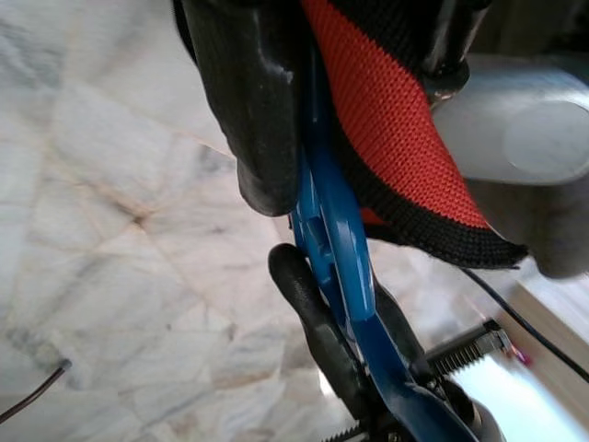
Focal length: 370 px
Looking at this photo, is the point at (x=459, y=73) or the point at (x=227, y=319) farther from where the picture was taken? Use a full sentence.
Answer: For the point at (x=459, y=73) versus the point at (x=227, y=319), the deeper object is the point at (x=227, y=319).
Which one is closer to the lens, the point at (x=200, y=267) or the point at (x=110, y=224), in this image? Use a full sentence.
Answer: Checking the point at (x=200, y=267) against the point at (x=110, y=224), the one with less depth is the point at (x=110, y=224).
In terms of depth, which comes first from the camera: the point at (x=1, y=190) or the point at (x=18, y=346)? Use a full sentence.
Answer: Looking at the point at (x=1, y=190) and the point at (x=18, y=346), what sits nearer the lens is the point at (x=1, y=190).
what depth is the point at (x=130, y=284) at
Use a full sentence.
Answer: Relative to the camera, the point at (x=130, y=284) sits at a depth of 103.5 cm.
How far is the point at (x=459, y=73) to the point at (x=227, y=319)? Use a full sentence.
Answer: The straight-line distance between the point at (x=459, y=73) and the point at (x=227, y=319) is 131.9 cm.
